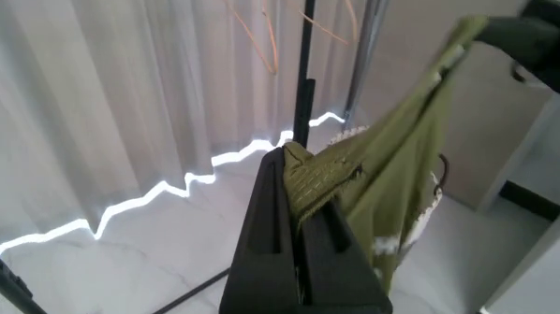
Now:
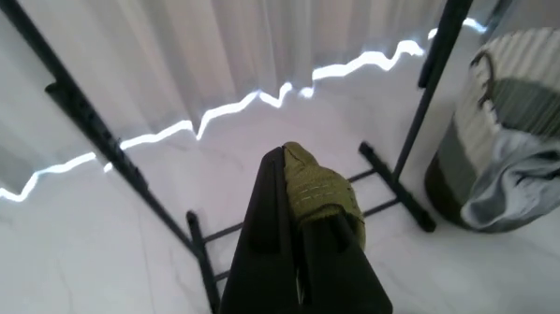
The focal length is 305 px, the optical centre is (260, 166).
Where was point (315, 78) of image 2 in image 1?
[214, 164]
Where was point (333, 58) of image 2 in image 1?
[228, 147]
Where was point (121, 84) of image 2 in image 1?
[4, 184]
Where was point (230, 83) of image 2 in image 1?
[133, 179]
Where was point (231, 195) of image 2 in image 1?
[134, 290]
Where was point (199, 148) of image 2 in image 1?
[99, 244]
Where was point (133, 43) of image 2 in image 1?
[21, 143]
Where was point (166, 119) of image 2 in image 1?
[57, 218]
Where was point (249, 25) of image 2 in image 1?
[146, 123]
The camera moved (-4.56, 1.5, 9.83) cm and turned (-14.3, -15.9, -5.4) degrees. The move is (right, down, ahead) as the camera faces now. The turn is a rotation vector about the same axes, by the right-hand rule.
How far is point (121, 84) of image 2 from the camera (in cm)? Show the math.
Same point in image 1: (4, 184)
Lens distortion: small
Corrected for the turn = (4, 184) rotated by (14.3, 15.9, 5.4) degrees = (122, 93)
Parallax in y = 93 − 84 = 9 px, too small to triangulate
Depth by eye ≈ 115.4 cm
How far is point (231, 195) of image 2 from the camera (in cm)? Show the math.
Same point in image 1: (134, 290)
Lens distortion: small
Corrected for the turn = (134, 290) rotated by (14.3, 15.9, 5.4) degrees = (223, 195)
Parallax in x = 223 − 231 = -8 px, too small to triangulate
Depth by eye ≈ 115.8 cm
